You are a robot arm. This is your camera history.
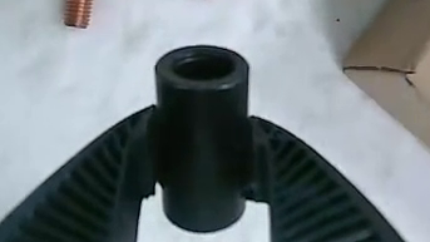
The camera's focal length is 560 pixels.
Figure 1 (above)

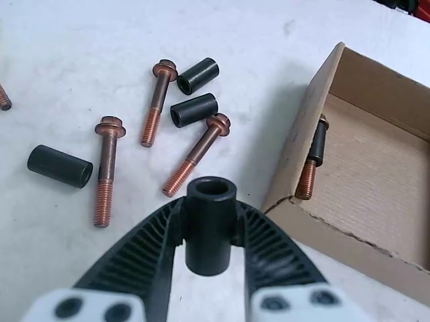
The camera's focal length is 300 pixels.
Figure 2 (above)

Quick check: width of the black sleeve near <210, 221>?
Approximately 0.021 meters

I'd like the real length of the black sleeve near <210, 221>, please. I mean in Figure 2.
Approximately 0.042 meters

